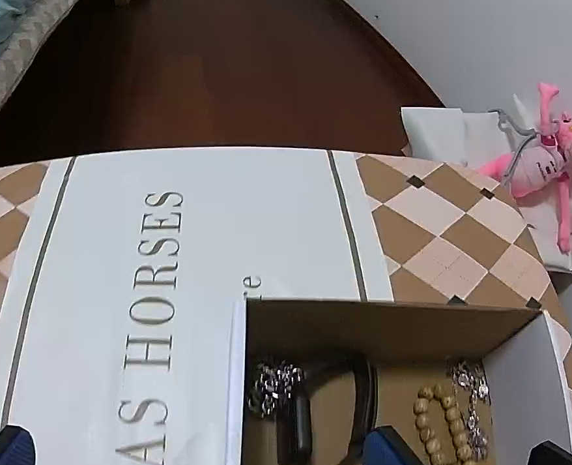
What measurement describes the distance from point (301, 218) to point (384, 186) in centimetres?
8.8

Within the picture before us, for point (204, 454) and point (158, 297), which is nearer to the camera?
point (204, 454)

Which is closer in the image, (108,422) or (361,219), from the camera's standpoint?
(108,422)

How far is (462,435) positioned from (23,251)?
1.078 ft

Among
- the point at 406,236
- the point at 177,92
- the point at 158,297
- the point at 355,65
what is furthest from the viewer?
the point at 355,65

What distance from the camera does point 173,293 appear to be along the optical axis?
24.7cm

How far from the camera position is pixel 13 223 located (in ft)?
0.875

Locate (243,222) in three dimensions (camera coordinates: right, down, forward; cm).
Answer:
(-3.1, -0.7, 29.1)

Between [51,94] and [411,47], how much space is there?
50.75 inches

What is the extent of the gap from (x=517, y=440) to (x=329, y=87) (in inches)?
50.52

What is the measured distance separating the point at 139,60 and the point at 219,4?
2.410ft

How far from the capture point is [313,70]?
4.534 ft

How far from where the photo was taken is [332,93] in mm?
1294

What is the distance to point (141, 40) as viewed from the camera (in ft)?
4.789

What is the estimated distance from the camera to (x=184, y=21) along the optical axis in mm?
1620

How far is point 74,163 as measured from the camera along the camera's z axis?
12.39 inches

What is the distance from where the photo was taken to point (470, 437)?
8.21 inches

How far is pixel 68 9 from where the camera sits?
797mm

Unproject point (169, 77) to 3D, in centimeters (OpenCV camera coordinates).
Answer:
(-36.6, -54.4, 126.1)

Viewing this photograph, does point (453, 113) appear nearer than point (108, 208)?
No

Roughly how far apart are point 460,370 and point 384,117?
113.3cm

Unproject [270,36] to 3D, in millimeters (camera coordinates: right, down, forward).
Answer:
(-25, -833, 1555)

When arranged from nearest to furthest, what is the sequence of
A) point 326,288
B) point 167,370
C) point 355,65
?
point 167,370 < point 326,288 < point 355,65
